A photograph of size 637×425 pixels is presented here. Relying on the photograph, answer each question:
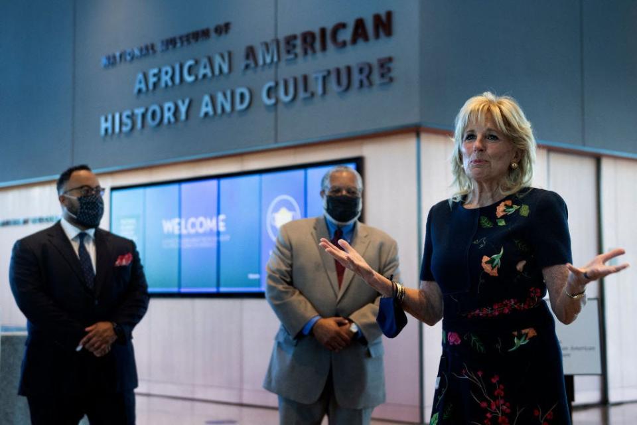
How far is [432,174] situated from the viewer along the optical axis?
7.28 meters

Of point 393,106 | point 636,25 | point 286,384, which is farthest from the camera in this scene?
point 636,25

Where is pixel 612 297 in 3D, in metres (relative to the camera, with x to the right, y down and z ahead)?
(3.07, 0.89, 8.74)

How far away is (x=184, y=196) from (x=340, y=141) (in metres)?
2.25

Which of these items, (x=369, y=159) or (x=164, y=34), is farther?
(x=164, y=34)

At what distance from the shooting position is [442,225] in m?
2.42

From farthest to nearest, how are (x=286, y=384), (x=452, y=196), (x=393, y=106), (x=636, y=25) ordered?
(x=636, y=25)
(x=393, y=106)
(x=286, y=384)
(x=452, y=196)

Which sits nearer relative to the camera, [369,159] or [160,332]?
[369,159]

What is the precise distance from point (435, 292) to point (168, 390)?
24.2 feet

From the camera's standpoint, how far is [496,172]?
2.31m

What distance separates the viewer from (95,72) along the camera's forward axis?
9.95 m

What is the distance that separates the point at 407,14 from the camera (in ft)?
23.1

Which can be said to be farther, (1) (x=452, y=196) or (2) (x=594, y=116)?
(2) (x=594, y=116)

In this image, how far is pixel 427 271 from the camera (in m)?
2.48

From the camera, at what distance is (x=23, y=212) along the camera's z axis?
37.0 feet

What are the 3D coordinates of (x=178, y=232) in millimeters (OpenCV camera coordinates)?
(-1549, 224, 9266)

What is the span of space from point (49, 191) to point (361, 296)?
7619 mm

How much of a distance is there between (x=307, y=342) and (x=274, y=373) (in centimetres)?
24

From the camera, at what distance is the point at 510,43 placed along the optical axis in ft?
24.9

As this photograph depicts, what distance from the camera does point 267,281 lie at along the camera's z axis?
439cm

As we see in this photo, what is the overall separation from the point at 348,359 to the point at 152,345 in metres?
5.78

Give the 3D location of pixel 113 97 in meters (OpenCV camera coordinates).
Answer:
(-2.40, -1.34, 9.75)

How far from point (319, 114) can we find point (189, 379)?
3387mm
